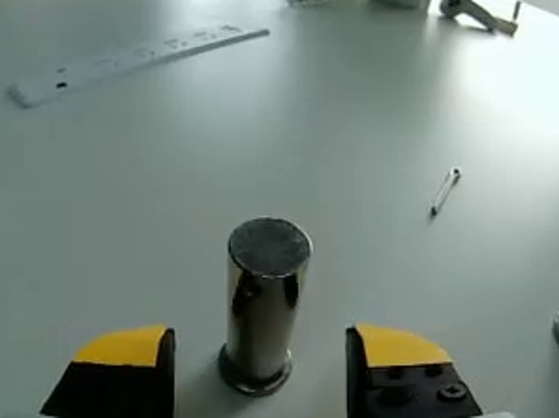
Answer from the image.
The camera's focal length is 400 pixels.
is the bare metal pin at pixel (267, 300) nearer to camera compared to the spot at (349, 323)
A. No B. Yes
B. Yes
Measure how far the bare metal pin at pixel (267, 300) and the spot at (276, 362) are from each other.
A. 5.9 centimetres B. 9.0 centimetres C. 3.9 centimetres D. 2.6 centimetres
C. 3.9 centimetres
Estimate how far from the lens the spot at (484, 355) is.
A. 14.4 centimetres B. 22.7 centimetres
A. 14.4 centimetres
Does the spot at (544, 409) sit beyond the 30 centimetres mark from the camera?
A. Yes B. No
B. No
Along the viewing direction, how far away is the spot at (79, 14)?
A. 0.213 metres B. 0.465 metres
B. 0.465 metres
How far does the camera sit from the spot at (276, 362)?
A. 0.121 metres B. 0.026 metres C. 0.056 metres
A. 0.121 metres
